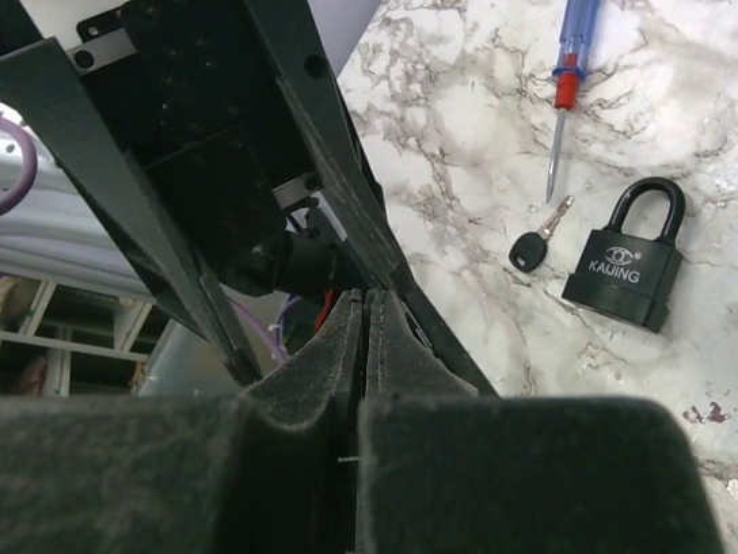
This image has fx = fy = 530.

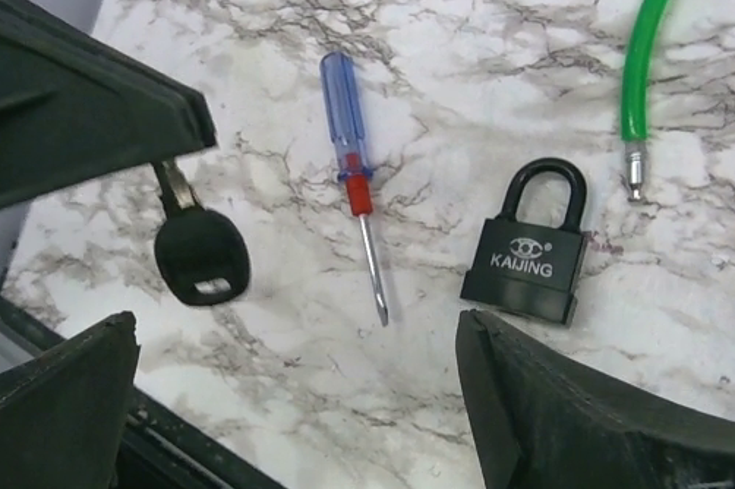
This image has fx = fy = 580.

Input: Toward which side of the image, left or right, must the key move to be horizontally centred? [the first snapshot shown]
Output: Left
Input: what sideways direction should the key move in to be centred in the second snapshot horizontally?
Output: Right
